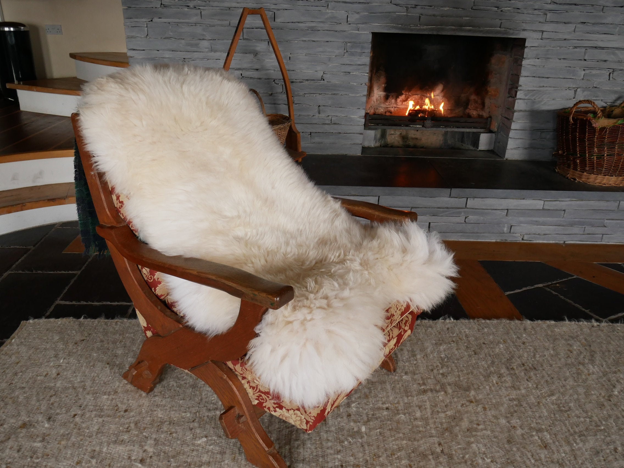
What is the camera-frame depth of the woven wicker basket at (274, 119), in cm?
210.2
